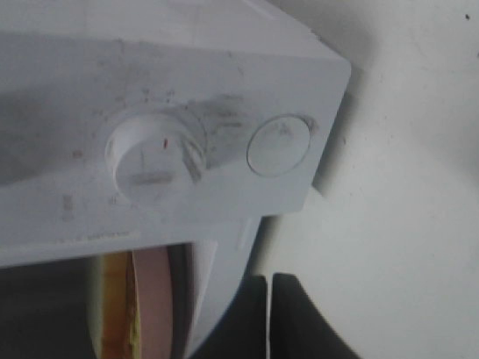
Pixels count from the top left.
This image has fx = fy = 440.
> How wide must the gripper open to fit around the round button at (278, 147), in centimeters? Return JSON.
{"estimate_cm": 3.4}
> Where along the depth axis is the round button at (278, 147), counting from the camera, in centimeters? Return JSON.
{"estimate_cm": 21.4}
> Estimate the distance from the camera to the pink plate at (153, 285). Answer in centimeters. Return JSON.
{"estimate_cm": 32.2}
